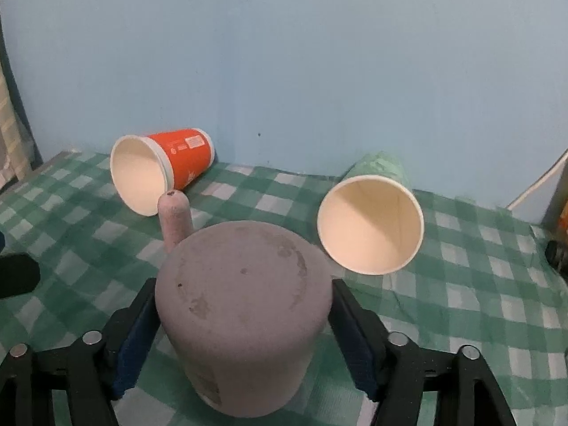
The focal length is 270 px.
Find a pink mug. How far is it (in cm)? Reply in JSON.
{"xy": [242, 326], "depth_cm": 7.9}
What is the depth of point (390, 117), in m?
0.271
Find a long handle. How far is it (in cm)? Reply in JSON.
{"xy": [176, 217], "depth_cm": 14.2}
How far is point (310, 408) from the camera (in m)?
0.131
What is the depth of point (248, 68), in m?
0.292
